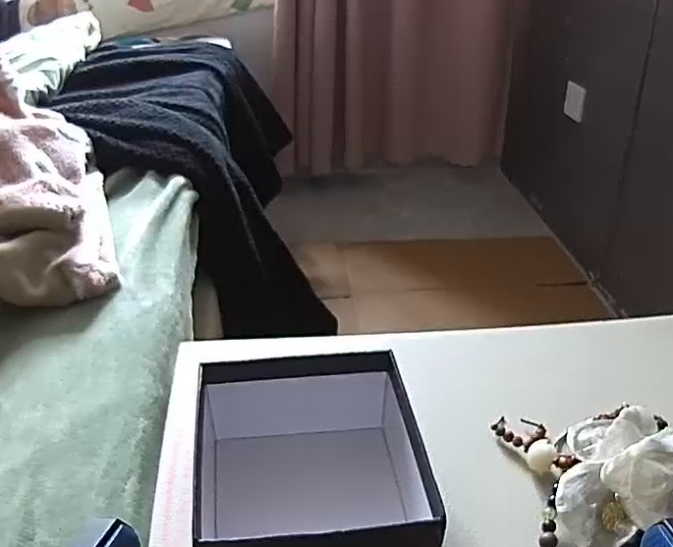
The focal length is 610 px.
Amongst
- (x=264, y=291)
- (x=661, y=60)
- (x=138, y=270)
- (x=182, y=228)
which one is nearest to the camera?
(x=138, y=270)

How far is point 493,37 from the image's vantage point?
157.5 cm

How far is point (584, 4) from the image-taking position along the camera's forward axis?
1252mm

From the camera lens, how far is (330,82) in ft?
5.21

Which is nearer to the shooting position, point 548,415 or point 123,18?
point 548,415

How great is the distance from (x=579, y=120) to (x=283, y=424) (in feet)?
4.13

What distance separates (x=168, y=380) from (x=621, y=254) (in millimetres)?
1064

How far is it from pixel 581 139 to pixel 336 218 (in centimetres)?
65.3

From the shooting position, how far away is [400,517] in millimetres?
289

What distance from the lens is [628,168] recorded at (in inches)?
45.01

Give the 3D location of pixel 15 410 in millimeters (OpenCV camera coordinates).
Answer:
(-218, 85, 358)

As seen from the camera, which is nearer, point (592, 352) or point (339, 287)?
point (592, 352)

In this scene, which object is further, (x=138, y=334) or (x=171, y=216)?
(x=171, y=216)

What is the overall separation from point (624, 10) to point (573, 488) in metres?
1.17

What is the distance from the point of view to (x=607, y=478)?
9.92 inches

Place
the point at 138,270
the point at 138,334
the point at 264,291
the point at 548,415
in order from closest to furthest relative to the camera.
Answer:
the point at 548,415
the point at 138,334
the point at 138,270
the point at 264,291

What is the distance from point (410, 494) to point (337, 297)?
1.01 metres

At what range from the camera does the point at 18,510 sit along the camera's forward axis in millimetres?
287

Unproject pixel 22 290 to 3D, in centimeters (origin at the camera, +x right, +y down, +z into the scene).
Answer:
(-25.2, 0.7, 43.9)

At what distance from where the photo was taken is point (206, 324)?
2.494ft

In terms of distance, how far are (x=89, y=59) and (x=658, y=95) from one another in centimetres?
115.1

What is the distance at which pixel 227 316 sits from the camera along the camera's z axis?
871 millimetres

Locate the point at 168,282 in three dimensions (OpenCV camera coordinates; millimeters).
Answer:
(-149, 6, 523)
